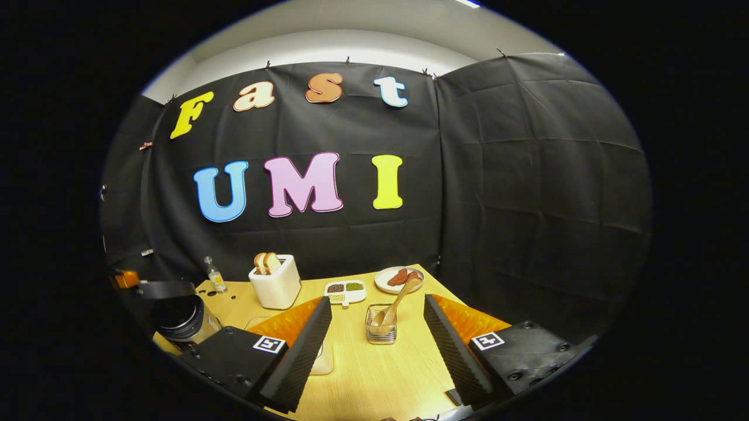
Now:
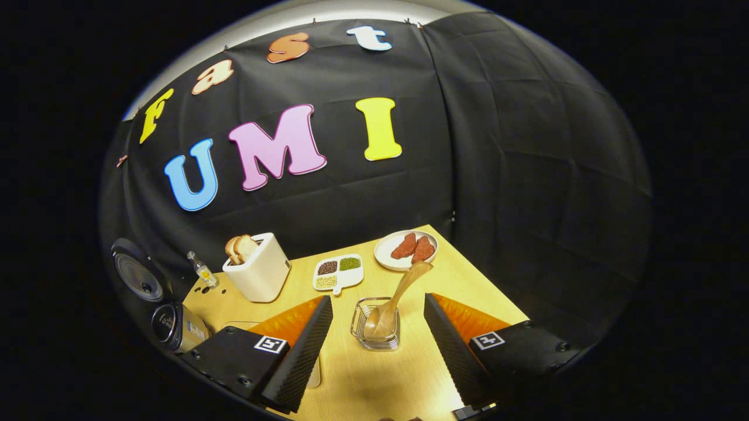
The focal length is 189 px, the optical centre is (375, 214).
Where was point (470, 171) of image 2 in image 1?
[455, 221]
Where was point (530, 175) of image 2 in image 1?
[504, 224]
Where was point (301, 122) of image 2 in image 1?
[327, 168]
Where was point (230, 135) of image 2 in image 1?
[266, 165]
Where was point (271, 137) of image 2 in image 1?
[301, 175]
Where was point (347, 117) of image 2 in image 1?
[364, 169]
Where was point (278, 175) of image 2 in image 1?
[302, 209]
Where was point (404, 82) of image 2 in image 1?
[412, 140]
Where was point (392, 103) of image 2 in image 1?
[400, 161]
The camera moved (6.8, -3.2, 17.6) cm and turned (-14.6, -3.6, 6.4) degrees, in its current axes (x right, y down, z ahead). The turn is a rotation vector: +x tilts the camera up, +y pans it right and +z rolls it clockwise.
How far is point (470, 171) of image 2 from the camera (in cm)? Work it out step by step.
Match in image 1: (455, 221)
Lens distortion: too large to triangulate
Depth by eye ≈ 80.8 cm
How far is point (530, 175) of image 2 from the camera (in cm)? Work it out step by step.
Match in image 1: (504, 224)
Lens distortion: too large to triangulate
Depth by eye ≈ 54.6 cm
